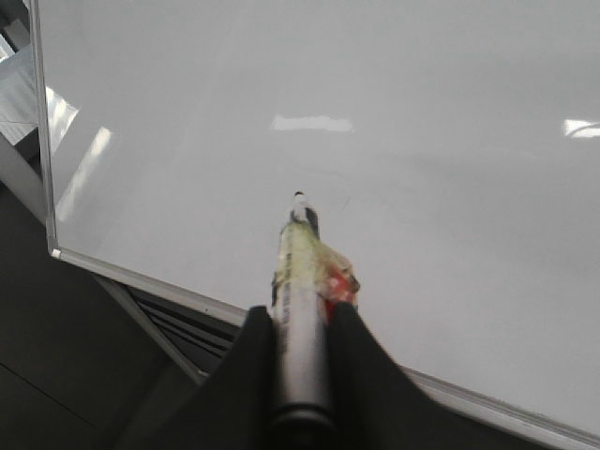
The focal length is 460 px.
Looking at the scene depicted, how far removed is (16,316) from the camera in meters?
1.046

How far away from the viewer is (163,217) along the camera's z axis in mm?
507

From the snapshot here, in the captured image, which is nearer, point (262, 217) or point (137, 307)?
point (262, 217)

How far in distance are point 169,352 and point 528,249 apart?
29.85 inches

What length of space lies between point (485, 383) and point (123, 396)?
126.2 centimetres

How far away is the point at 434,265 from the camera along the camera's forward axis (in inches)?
13.51

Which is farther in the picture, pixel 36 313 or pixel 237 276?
pixel 36 313

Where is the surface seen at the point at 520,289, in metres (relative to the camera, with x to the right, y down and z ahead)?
(0.147, 0.050, 0.312)

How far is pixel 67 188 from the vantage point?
23.78 inches

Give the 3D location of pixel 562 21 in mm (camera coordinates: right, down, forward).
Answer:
(150, -113, 269)

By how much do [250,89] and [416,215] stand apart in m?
0.183

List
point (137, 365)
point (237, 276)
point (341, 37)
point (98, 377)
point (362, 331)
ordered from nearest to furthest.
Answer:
point (362, 331) < point (341, 37) < point (237, 276) < point (98, 377) < point (137, 365)

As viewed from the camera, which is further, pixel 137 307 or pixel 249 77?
pixel 137 307

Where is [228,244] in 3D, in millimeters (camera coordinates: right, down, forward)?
(-75, 29, 459)

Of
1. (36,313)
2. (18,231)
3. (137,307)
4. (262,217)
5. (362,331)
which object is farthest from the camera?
(36,313)

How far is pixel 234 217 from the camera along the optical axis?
0.447 m

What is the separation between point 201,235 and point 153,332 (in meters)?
0.432

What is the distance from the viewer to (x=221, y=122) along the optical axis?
1.419ft

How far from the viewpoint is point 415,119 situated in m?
0.329

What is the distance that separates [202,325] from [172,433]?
2.065 ft

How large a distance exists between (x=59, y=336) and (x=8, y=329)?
0.129 metres

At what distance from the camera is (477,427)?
0.362 m

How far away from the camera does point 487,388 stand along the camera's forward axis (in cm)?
33.8
